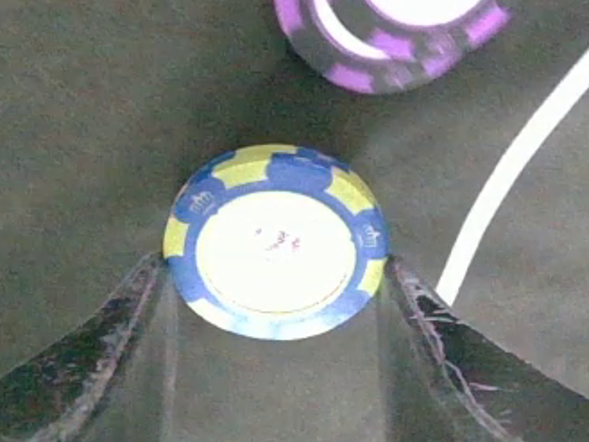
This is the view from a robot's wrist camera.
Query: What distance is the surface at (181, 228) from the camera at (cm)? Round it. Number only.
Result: 13
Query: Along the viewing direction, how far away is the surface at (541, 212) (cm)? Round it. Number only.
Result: 17
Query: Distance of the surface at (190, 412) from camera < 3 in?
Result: nope
